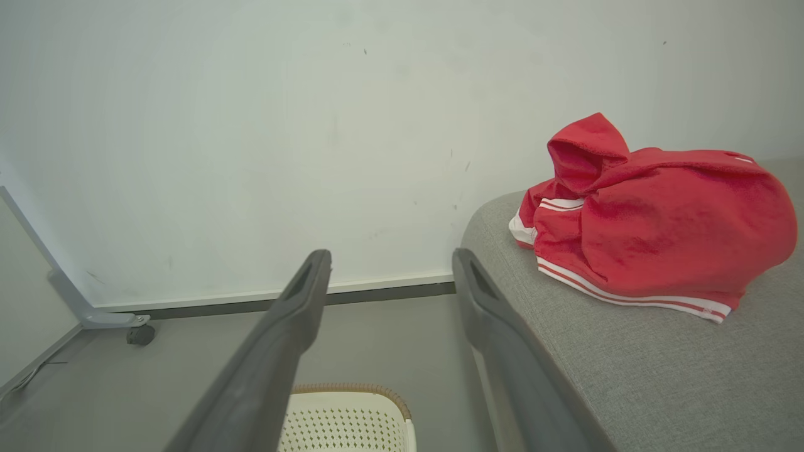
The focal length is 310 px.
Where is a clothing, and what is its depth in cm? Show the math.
Position in the image: (654, 226)
Edges: (631, 305), (675, 152)
Size in the image = √((675 − 631)² + (305 − 152)²) = 159 px
Real size ≈ 13.8 cm
Distance = focal length × real size ÷ size in the image = 310 × 13.8 ÷ 159 = 26.9 cm
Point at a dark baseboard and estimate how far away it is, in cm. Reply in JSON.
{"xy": [445, 287], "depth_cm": 82.2}
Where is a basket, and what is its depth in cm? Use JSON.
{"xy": [344, 416], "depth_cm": 50.2}
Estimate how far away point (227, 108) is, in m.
0.625
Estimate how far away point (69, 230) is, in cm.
77.2
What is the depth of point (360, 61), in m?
0.579
